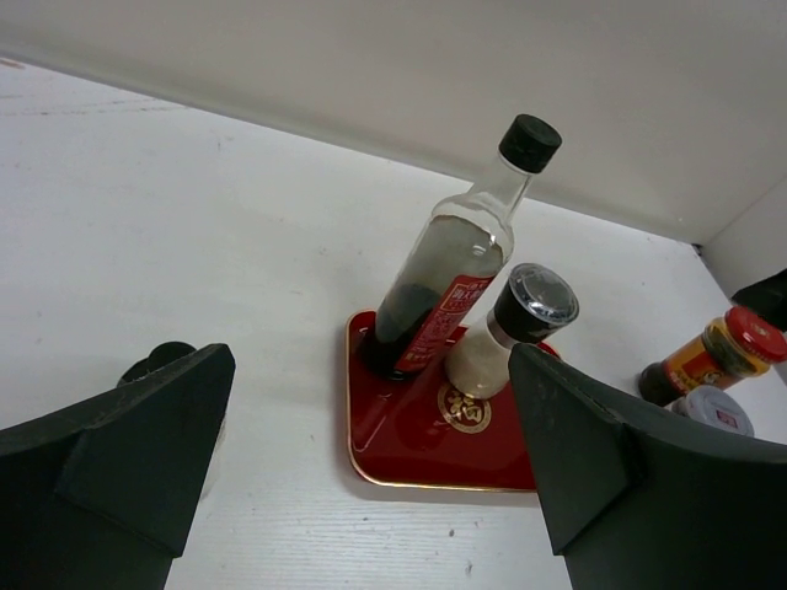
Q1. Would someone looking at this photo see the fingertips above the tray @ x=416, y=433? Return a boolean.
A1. True

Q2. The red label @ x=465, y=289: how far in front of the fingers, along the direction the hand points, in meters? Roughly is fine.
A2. ~0.14 m

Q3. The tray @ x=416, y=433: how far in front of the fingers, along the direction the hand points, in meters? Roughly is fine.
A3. ~0.09 m

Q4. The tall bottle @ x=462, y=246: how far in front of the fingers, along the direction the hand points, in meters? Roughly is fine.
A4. ~0.15 m

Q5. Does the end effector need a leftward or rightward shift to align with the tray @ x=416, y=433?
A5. Right

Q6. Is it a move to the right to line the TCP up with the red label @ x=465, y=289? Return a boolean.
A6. True

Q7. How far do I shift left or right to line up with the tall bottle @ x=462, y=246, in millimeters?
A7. Right 58 mm

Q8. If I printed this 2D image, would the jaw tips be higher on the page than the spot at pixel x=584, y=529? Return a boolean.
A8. True

